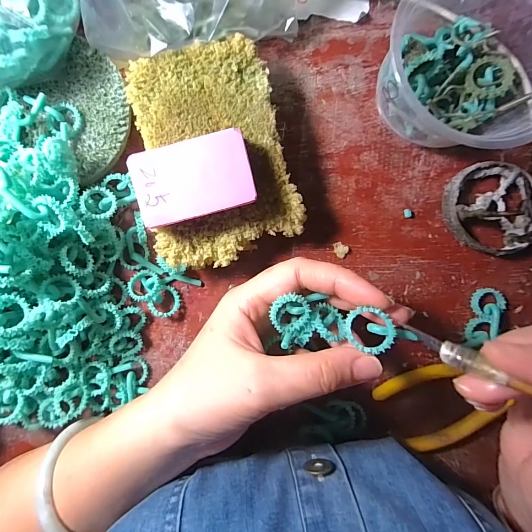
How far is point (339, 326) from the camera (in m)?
0.162
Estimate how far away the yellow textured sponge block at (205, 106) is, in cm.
22.3
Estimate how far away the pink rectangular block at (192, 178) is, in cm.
19.3
